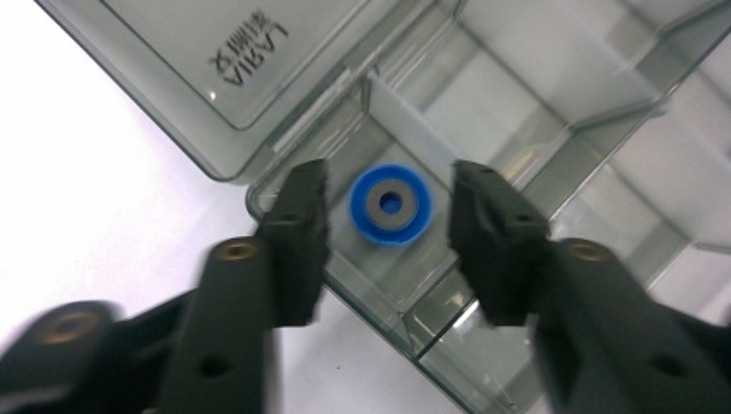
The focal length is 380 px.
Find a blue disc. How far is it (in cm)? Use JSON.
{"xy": [388, 192], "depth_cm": 12.9}
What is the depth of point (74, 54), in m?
0.139
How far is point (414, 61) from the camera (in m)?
0.141
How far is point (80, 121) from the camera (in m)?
0.139
